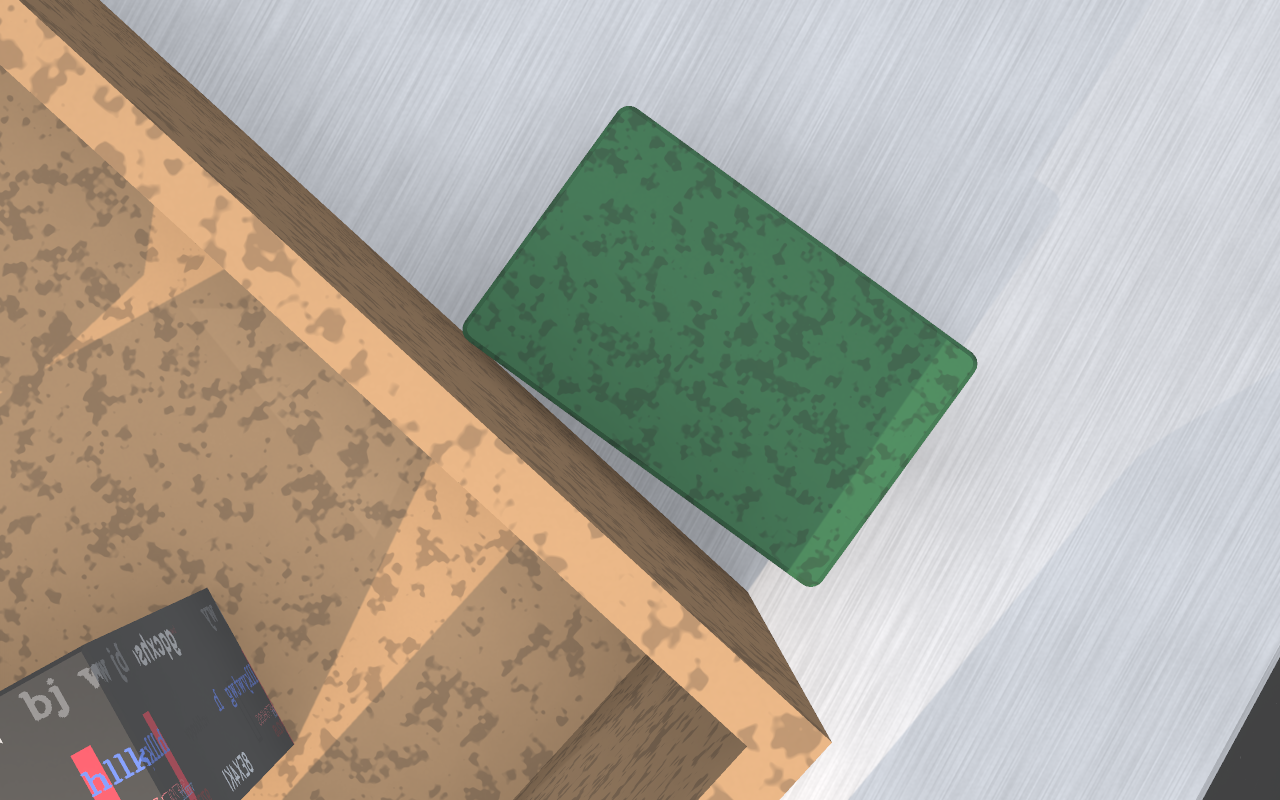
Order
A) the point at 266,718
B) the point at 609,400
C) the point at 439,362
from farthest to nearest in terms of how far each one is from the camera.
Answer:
1. the point at 266,718
2. the point at 609,400
3. the point at 439,362

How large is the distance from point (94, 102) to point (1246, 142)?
0.260 meters

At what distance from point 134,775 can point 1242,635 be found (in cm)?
23.1

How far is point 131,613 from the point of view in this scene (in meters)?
0.394

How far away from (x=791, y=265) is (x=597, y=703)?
0.104 m

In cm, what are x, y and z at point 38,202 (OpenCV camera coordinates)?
(-12.7, -4.2, 39.4)

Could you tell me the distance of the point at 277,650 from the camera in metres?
0.394

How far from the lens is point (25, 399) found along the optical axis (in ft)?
1.292

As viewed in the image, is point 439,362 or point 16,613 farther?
point 16,613

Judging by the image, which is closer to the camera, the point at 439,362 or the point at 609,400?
the point at 439,362

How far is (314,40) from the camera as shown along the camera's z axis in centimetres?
39.7

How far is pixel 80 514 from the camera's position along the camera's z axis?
1.292 feet

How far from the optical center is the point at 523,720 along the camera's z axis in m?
0.394

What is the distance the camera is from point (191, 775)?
1.055ft

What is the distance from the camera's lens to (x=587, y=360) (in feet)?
1.178

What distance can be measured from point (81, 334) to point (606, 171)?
0.396 ft

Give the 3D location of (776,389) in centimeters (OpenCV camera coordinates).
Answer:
(2.6, -0.2, 35.9)

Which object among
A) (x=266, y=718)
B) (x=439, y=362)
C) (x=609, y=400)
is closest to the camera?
(x=439, y=362)

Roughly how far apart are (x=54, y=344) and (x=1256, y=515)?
25.8 centimetres

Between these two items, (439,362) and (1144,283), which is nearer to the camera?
(439,362)

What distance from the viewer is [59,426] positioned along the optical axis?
39.4 centimetres

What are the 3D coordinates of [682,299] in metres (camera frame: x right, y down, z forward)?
(0.008, -0.019, 0.359)

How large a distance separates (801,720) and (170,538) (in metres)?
0.205
